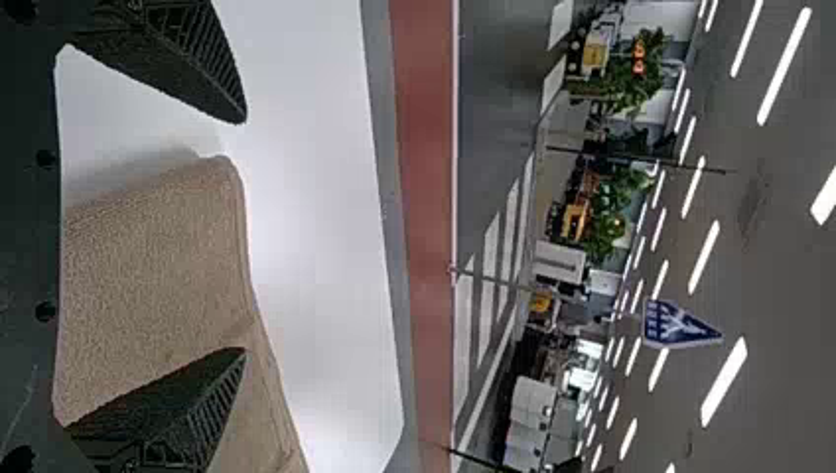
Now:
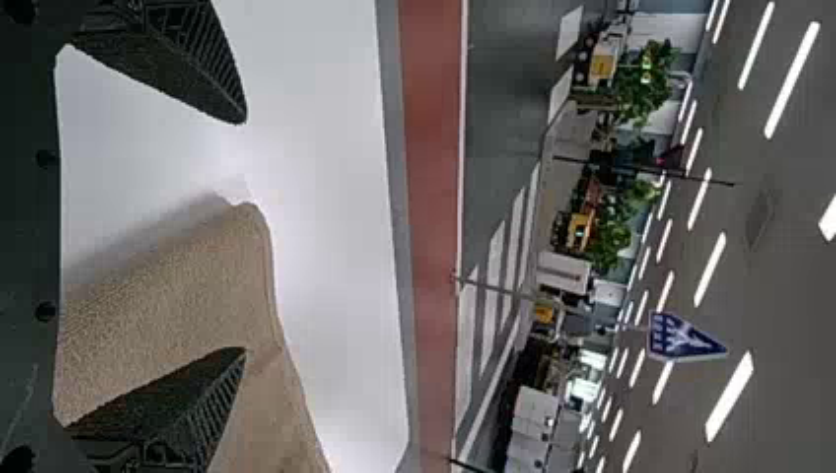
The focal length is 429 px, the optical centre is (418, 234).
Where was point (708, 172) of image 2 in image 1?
[702, 160]
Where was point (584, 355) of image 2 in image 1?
[581, 345]
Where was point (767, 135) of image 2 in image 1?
[760, 122]
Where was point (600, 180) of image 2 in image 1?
[594, 170]
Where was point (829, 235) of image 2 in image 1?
[821, 219]
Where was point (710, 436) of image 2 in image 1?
[705, 421]
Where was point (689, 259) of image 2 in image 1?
[683, 247]
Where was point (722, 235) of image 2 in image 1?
[715, 223]
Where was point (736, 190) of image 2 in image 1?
[729, 178]
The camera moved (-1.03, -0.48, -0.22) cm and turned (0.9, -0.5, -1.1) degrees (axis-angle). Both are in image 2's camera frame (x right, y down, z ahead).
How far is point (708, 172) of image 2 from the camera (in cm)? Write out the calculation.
Match in image 1: (702, 160)
Lens distortion: small
Corrected for the turn = (702, 160) rotated by (-0.9, 0.5, 1.1) degrees = (708, 172)
Parallax in x = 708 - 708 = 0 px, too small to triangulate
Estimated depth: about 739.0 cm
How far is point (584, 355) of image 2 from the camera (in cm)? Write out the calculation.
Match in image 1: (581, 345)
Lens distortion: small
Corrected for the turn = (581, 345) rotated by (-0.9, 0.5, 1.1) degrees = (584, 356)
Parallax in y = 356 - 355 = 1 px, too small to triangulate
Estimated depth: about 1064.7 cm
